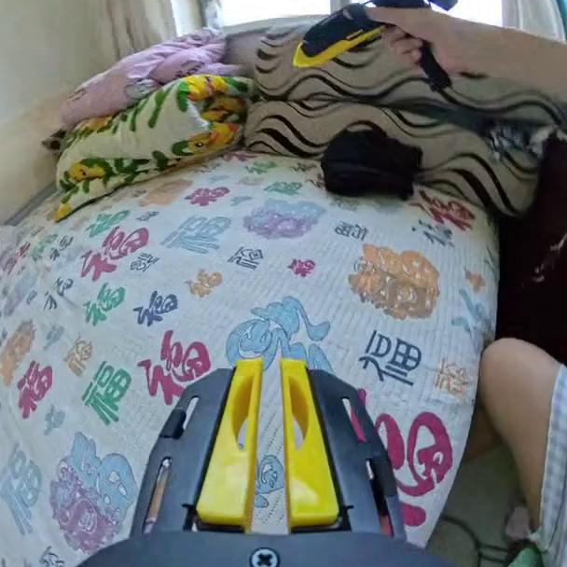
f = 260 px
1. Need depth of the point at <376, 331> from the camera.
A) 509 mm B) 831 mm
A
2. Which sits in front relative to the camera, the point at <309, 311> or the point at <131, 175>?
A) the point at <309, 311> B) the point at <131, 175>
A
3. How far does the point at <485, 219> lie from the point of view of this shot?
A) 410 mm B) 841 mm
B
4. is the camera less than 400 mm away from the point at <437, 336>
A) Yes B) No
B
